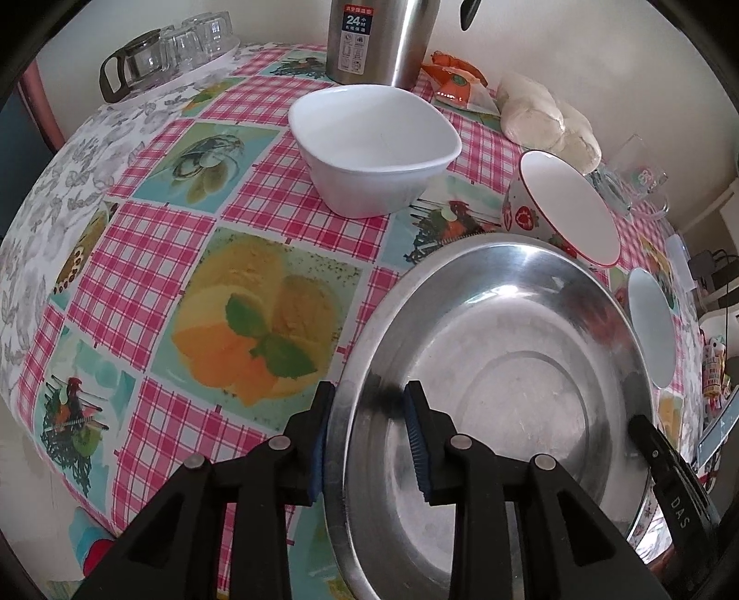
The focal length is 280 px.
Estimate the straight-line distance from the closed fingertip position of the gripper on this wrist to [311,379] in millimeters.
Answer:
44

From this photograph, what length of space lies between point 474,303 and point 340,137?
0.569 feet

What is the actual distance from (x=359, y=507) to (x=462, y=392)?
0.249 feet

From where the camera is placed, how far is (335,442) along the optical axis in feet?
0.290

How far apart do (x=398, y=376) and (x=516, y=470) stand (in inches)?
2.76

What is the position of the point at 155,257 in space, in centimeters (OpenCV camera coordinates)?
(-16.2, -4.6, 16.9)

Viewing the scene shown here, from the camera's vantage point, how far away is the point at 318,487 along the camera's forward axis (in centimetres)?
7.3

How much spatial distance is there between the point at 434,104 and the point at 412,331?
312 millimetres

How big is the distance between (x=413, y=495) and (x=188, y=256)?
0.679 ft

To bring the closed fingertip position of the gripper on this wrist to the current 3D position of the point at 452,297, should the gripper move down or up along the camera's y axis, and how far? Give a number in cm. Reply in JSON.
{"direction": "up", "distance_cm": 4.5}

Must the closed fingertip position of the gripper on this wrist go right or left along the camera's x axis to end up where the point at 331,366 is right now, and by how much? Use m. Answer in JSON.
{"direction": "left", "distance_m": 0.021}

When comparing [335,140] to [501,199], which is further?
[501,199]

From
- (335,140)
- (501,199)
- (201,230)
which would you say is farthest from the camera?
(501,199)

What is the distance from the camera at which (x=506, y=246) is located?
13.4 centimetres

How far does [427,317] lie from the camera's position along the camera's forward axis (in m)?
0.133

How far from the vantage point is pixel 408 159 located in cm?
20.9

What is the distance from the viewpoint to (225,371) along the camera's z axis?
0.506ft

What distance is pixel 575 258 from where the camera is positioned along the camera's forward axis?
14.5 centimetres

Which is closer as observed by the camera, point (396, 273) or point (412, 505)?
point (412, 505)

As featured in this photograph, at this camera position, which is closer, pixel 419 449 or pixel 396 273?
pixel 419 449

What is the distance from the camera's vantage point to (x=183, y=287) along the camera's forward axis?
0.166m

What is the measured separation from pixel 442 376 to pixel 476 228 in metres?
0.139

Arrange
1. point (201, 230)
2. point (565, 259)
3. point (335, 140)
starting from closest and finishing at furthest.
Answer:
point (565, 259) → point (201, 230) → point (335, 140)

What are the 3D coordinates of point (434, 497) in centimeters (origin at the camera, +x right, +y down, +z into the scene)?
(1.8, 4.8, 6.3)

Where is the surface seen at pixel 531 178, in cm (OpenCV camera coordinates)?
(14.0, -11.9, 19.4)

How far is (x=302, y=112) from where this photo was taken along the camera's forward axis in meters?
0.157

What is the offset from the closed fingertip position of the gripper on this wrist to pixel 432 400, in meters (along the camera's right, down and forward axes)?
(0.031, 0.006, 0.000)
